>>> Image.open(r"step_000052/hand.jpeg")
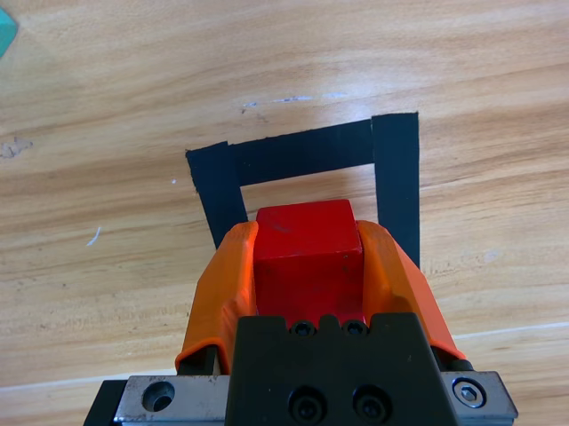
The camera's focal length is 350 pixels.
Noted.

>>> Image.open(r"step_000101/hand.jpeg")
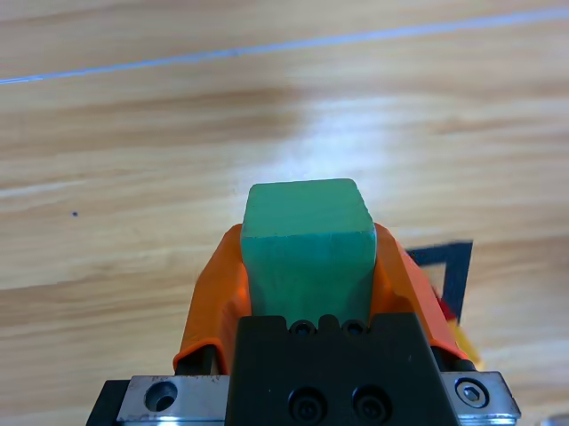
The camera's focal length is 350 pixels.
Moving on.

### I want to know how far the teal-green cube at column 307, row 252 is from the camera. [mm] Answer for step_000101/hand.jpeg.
109 millimetres

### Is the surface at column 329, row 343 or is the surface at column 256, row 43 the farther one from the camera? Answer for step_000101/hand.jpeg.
the surface at column 256, row 43

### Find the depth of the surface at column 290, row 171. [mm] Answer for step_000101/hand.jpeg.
240 millimetres

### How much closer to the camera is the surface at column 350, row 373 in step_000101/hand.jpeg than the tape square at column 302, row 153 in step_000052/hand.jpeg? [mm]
89 millimetres

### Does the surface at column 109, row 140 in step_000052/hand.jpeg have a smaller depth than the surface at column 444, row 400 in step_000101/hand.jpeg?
no

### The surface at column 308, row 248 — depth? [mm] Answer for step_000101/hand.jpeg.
108 millimetres

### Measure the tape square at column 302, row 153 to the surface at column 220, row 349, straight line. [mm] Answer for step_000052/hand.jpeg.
95 millimetres

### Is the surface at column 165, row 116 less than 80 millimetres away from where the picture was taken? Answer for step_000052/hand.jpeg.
no

